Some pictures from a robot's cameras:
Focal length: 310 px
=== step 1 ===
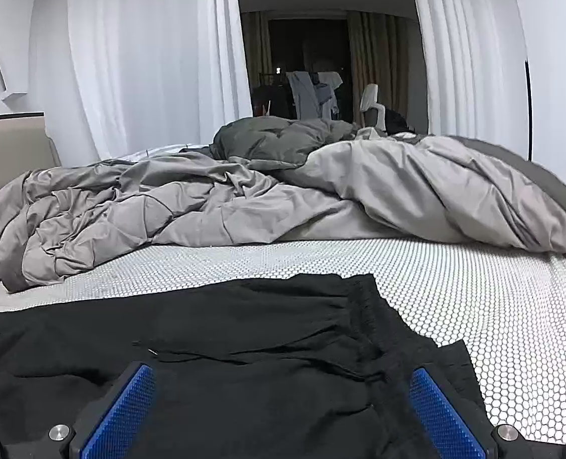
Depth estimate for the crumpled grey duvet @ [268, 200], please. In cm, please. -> 70.2 cm.
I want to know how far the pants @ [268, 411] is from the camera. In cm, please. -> 20.5 cm.
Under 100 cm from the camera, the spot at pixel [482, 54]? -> No.
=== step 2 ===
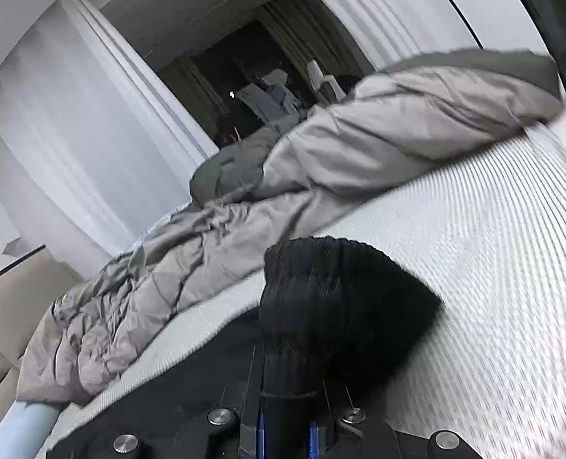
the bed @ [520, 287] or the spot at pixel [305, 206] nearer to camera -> The bed @ [520, 287].
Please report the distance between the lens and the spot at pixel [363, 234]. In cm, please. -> 49.6 cm.
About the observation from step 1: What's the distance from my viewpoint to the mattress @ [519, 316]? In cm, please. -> 29.7 cm.
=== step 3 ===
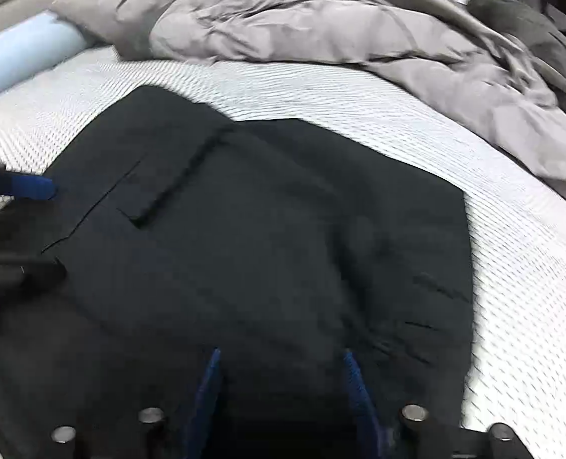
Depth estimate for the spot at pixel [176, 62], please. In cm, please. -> 45.4 cm.
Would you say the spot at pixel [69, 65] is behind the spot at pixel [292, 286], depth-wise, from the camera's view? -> Yes.
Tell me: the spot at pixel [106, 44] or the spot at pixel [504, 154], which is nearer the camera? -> The spot at pixel [504, 154].
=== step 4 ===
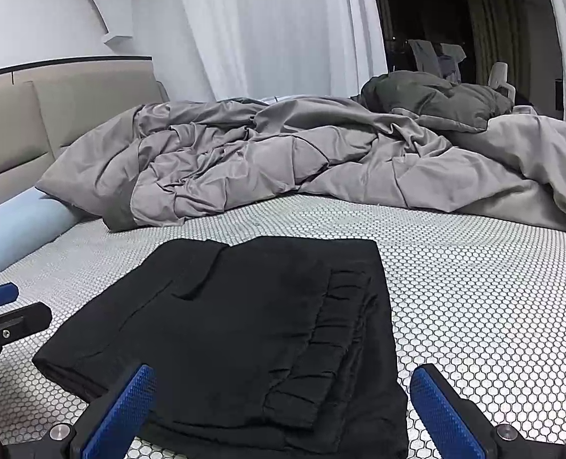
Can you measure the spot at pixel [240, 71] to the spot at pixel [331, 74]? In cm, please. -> 53.2 cm.
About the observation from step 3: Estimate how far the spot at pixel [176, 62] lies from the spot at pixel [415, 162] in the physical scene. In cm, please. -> 42.0 cm.
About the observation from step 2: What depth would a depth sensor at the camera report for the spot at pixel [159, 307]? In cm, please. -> 80.2 cm.
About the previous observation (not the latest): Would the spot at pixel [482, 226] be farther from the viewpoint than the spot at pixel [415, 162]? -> No.
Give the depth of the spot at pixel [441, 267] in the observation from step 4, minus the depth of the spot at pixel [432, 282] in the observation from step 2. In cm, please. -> 8.0 cm.
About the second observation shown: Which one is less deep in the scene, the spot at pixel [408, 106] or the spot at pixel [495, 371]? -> The spot at pixel [495, 371].
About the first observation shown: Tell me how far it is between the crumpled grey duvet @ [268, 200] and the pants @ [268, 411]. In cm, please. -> 53.7 cm.
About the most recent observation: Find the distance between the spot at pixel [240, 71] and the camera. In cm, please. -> 164.1 cm.
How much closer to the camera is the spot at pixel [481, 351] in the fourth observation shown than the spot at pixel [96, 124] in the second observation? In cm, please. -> 142.3 cm.
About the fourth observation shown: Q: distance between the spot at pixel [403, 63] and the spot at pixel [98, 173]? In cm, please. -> 317.9 cm.
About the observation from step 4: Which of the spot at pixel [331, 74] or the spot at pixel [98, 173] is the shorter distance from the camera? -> The spot at pixel [98, 173].
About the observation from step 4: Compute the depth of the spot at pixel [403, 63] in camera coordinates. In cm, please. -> 278.5 cm.
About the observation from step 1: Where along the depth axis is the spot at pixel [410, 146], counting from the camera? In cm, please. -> 58.8 cm.
